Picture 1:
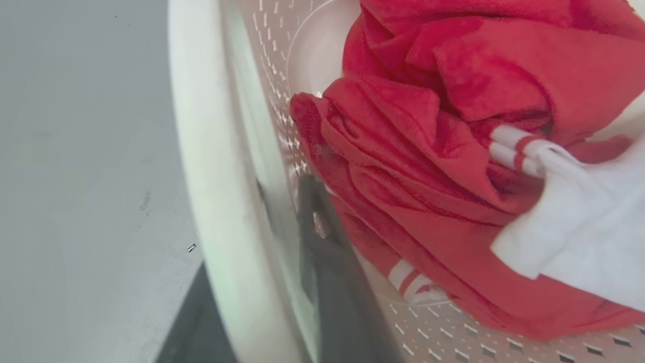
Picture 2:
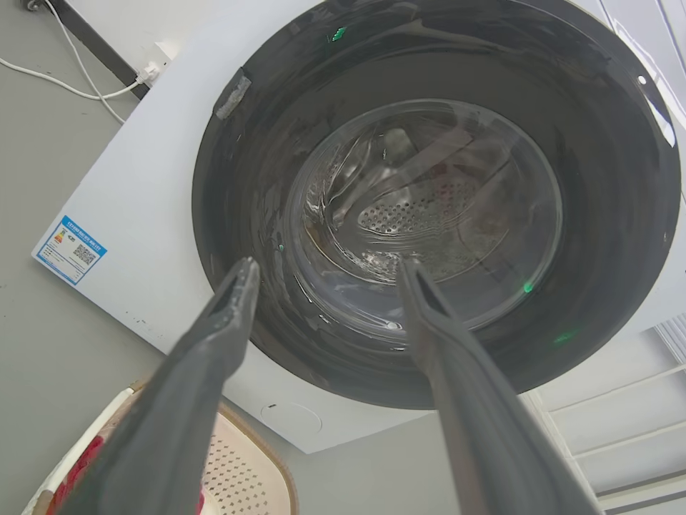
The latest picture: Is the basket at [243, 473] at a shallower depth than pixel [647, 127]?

no

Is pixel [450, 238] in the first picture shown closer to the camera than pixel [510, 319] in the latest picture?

yes

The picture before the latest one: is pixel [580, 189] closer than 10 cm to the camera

no

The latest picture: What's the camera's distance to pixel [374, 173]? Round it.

42 cm

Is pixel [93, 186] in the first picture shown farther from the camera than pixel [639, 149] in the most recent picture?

yes

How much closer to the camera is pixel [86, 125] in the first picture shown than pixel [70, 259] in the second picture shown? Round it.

9 cm

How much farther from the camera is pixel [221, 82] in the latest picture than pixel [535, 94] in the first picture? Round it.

16 cm

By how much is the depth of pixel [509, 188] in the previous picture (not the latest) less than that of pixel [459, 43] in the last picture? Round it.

9 cm

